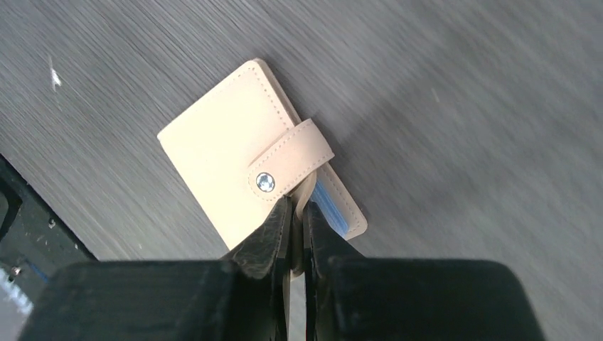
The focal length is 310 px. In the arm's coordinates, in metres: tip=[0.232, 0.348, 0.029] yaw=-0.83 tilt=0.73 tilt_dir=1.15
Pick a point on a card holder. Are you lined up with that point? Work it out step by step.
Card holder: at (249, 155)
Going straight down, the gripper lands at: (308, 196)
Gap right in the picture: about -0.024 m
Gap up in the picture: about 0.024 m
Picture right, in the arm's axes = (cos(yaw), sin(yaw)) = (cos(-0.83), sin(-0.83)) = (0.675, -0.738)
Picture up, in the arm's axes = (-sin(yaw), cos(yaw)) = (0.738, 0.675)
Move = gap right * picture right + gap up * picture up = -0.024 * (0.675, -0.738) + 0.024 * (0.738, 0.675) = (0.002, 0.034) m
New position = tip + move = (0.232, 0.348) + (0.002, 0.034) = (0.234, 0.382) m
Length of the move = sqrt(0.002^2 + 0.034^2) = 0.034 m
Lined up (within 0.02 m)? 0.034 >= 0.02, so no
